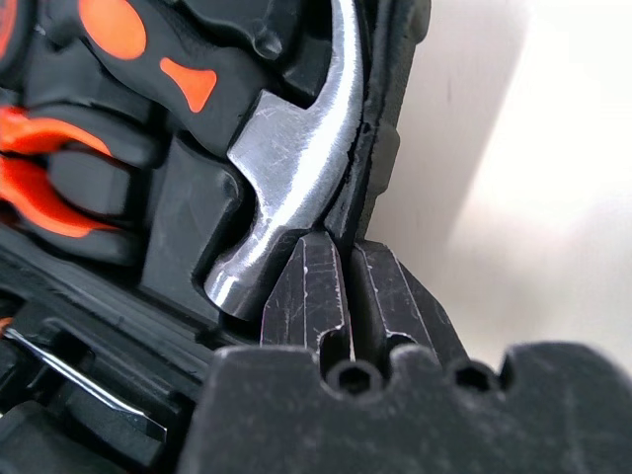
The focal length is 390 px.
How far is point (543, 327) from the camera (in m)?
0.108
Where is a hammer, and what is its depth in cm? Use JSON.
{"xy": [285, 159], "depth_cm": 10.0}
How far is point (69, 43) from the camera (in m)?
0.137
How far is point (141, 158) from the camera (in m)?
0.124
